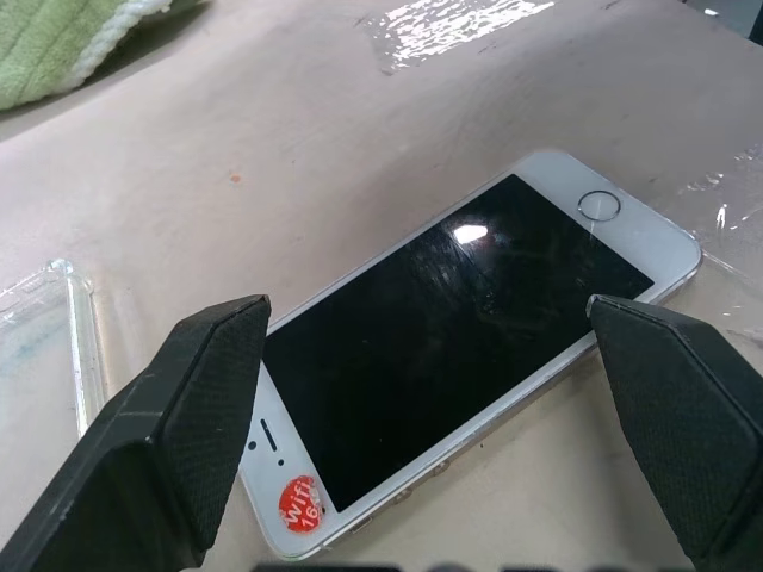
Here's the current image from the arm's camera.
Measure longest side of the white slim smartphone. -> about 11.9 cm
what depth is the white slim smartphone at -> about 12.8 cm
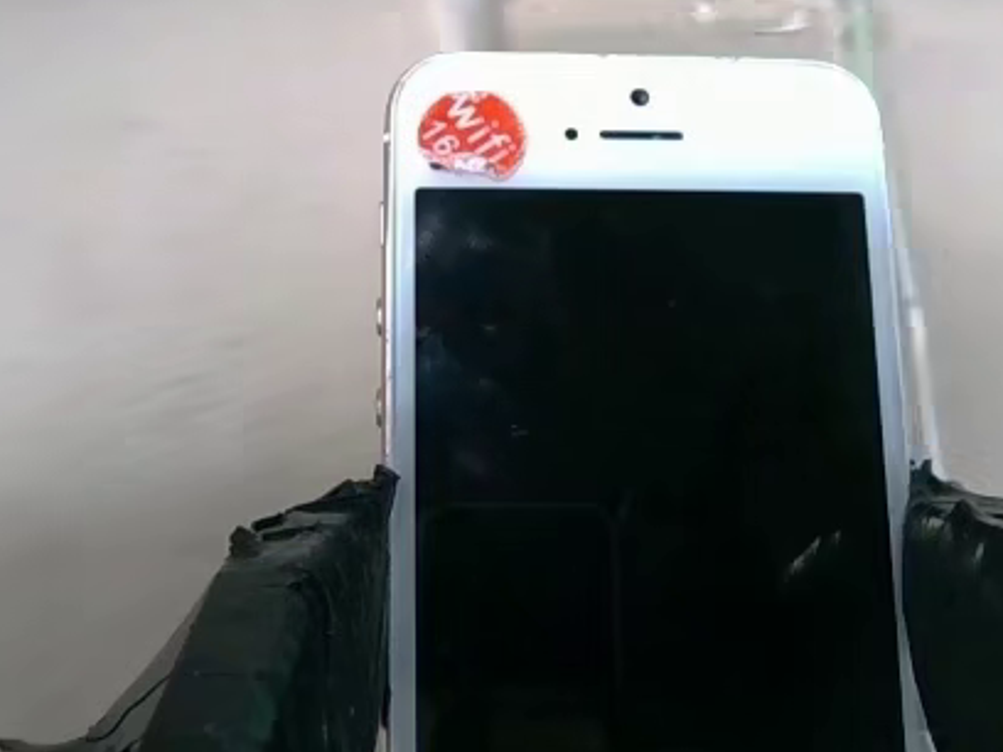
what depth is the round red sticker at -> about 11.1 cm
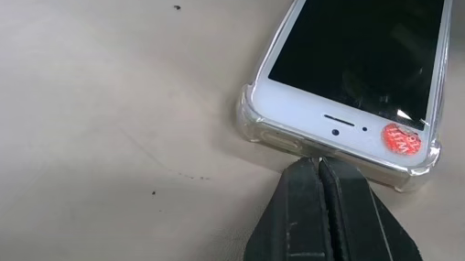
what depth is the small red sticker at -> about 10.8 cm
